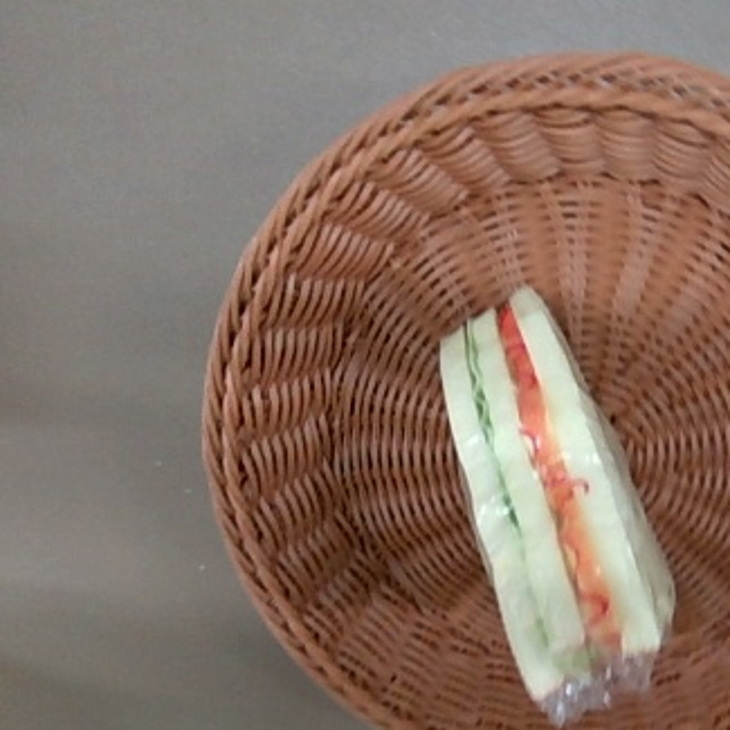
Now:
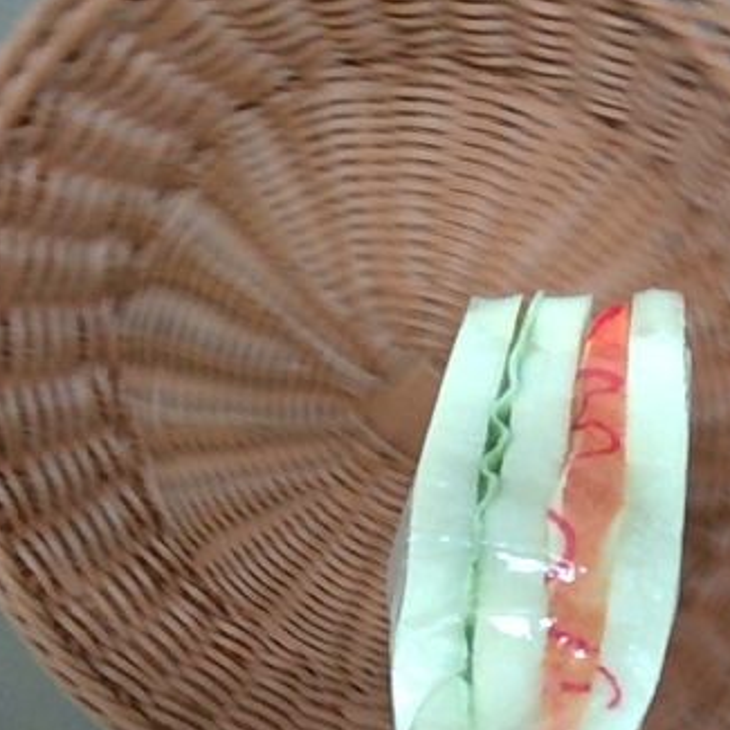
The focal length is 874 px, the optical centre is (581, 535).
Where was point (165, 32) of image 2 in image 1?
[314, 263]
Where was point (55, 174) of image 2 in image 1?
[271, 389]
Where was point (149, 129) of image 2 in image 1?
[318, 327]
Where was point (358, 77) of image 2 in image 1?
[448, 226]
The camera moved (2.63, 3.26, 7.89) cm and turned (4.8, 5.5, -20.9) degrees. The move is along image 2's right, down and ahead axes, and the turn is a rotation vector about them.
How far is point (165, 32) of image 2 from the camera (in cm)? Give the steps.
Match in image 1: (314, 263)
Lens distortion: small
Corrected for the turn = (314, 263) rotated by (-4.8, -5.5, 20.9) degrees = (333, 242)
Disparity in y = 242 - 32 = 210 px
Pixels from centre = 242 - 535 = -293 px
Depth = (focal length * move down - pixels from centre * move ahead) / disparity = (874 * 3.26 - (-293) * 7.89) / 210 = (2849.24 - (-2311.77)) / 210 = 5161.01 / 210 = 24.6 cm
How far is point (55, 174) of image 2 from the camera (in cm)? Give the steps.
Match in image 1: (271, 389)
Lens distortion: small
Corrected for the turn = (271, 389) rotated by (-4.8, -5.5, 20.9) degrees = (243, 340)
Disparity in x = 243 - 55 = 188 px
Pixels from centre = 243 - 581 = -338 px
Depth = (focal length * move right - pixels from centre * move ahead) / disparity = (874 * 2.63 - (-338) * 7.89) / 188 = (2298.62 - (-2666.82)) / 188 = 4965.44 / 188 = 26.4 cm
